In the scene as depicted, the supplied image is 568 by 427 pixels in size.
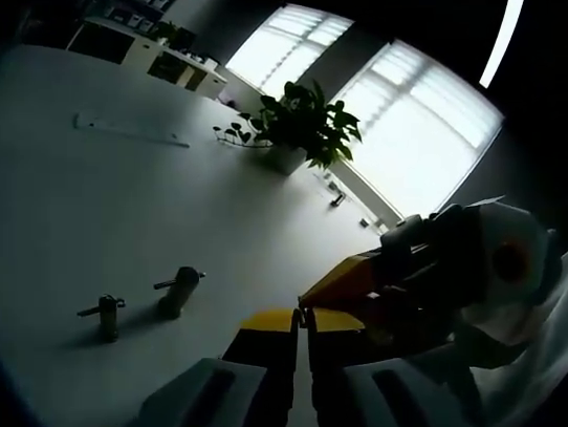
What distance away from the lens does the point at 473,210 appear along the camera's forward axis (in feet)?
0.37

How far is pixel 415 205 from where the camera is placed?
200.0 cm

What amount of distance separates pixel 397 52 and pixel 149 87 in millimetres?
2803

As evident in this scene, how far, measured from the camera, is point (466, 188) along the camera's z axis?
169.3cm

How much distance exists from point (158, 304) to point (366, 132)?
2.51 meters

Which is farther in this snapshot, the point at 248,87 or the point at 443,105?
the point at 248,87

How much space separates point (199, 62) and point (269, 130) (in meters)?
3.08

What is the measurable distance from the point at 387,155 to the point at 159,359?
8.055ft

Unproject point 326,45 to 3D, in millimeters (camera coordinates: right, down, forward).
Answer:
(564, -2409, 2477)

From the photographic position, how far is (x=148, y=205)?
0.898 ft

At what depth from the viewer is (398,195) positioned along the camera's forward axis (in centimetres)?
209.3

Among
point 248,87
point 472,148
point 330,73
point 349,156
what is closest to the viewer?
point 349,156

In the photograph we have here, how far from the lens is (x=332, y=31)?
241.4 cm

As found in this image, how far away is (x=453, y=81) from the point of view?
1.65m

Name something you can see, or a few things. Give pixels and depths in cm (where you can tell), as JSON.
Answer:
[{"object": "plant", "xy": [301, 124], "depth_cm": 73.6}, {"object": "cotter pin", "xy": [91, 313]}]

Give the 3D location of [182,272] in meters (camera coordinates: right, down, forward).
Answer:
(-0.085, 0.049, 0.167)

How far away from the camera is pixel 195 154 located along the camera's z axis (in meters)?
0.48

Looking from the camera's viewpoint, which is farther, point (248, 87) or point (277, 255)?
point (248, 87)
